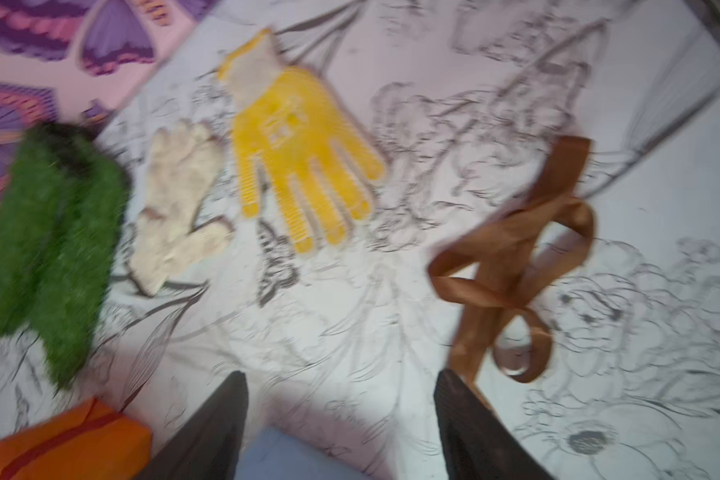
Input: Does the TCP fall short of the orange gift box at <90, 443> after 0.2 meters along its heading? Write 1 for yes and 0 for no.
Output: 0
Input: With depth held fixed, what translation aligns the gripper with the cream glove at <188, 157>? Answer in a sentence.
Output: Centering the claw on the cream glove at <188, 157> means moving it 0.185 meters left and 0.015 meters up.
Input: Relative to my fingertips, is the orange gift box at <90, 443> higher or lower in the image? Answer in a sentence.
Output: In the image, the orange gift box at <90, 443> appears lower than the fingertips.
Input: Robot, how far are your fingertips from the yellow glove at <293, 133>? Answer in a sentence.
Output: The yellow glove at <293, 133> lies roughly 0.240 meters from the fingertips.
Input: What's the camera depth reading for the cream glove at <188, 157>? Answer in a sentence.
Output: The range from the camera to the cream glove at <188, 157> is 0.330 meters.
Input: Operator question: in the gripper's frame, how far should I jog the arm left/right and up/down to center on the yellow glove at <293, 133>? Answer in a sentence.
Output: To center the yellow glove at <293, 133> on the tool axis, the gripper moves 0.050 meters left and 0.046 meters up.
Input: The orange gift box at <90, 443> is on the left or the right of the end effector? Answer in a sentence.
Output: The lateral correction needed for the orange gift box at <90, 443> is to the left.
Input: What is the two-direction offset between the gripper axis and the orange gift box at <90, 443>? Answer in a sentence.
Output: The in-plane displacement from the gripper axis to the orange gift box at <90, 443> amounts to 0.300 meters left and 0.271 meters down.
